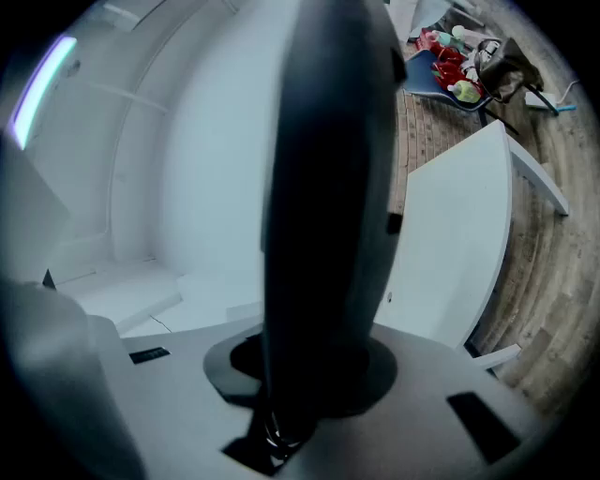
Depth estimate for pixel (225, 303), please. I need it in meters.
Around 1.132 m
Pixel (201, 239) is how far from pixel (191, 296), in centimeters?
Around 58.0 cm
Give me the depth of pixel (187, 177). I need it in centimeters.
Around 103.3 cm
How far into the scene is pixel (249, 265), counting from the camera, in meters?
Around 1.058 m
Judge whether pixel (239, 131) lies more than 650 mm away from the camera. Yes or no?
Yes
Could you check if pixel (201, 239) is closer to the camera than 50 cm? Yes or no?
No
